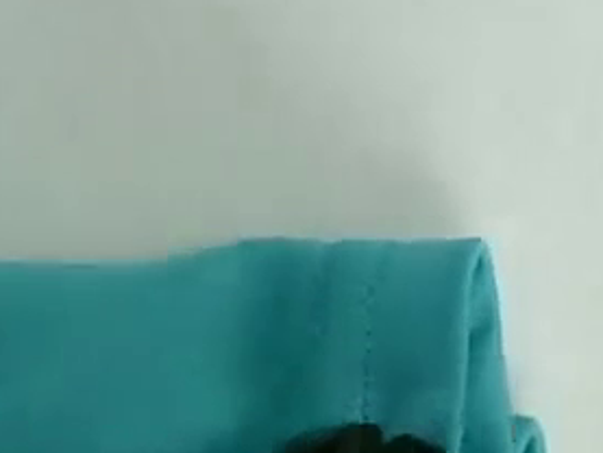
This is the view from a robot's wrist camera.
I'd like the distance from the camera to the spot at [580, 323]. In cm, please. about 13.7 cm
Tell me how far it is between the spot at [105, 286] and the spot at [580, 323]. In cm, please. about 6.7 cm
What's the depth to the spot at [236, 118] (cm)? about 14.8 cm
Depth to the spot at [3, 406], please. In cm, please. about 14.0 cm
